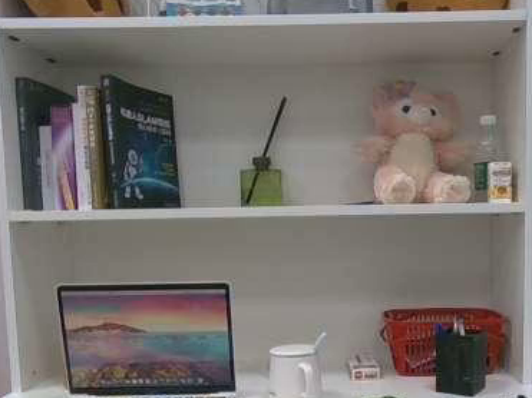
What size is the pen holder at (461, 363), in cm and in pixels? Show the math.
Real span ~ 10.7 cm
Edges: (461, 335), (461, 394)
Span in the image = 394 - 335 = 59 px
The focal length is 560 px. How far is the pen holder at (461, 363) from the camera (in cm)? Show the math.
Distance = focal length * real span / span in the image = 560 * 10.7 / 59 = 101.6 cm
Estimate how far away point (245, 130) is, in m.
1.251
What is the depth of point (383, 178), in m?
1.085
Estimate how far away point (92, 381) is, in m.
0.997
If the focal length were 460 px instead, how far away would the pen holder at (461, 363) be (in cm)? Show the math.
Distance = focal length * real span / span in the image = 460 * 10.7 / 59 = 83.4 cm
